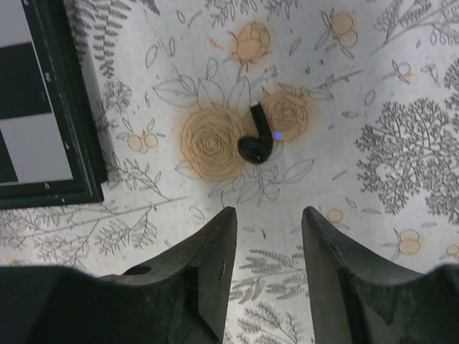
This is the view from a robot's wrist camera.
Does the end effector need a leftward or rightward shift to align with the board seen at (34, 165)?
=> left
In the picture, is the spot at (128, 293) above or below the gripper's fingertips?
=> below
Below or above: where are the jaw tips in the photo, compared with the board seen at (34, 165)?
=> below
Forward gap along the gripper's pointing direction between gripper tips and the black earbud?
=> ~3.7 cm
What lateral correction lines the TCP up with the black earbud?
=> left 0.7 cm
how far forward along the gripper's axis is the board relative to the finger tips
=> ~3.2 cm
